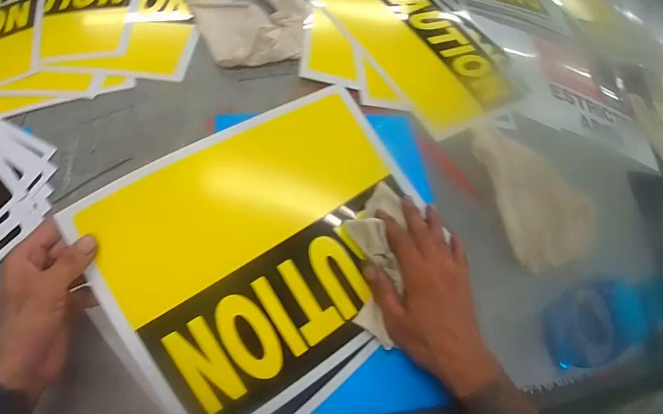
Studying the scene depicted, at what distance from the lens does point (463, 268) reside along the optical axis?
0.436 meters

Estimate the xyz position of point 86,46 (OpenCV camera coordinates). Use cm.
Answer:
(-33.2, -24.1, 50.6)

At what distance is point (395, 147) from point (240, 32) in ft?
0.873

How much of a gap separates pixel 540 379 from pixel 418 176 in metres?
0.281

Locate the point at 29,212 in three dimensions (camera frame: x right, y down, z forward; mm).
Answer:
(-327, 0, 385)

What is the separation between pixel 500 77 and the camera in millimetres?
654

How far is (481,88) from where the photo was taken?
62.2cm

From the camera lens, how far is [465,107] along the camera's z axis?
1.933 feet

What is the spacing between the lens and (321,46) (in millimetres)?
578

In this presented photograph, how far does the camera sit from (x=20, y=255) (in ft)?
0.908

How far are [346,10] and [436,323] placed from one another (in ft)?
1.615

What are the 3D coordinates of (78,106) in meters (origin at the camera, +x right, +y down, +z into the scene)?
(-0.314, -0.137, 0.469)

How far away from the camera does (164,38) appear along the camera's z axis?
54.4cm

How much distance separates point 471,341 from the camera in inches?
14.54

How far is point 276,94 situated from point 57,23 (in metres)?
0.371

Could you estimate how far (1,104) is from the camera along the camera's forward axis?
0.435m
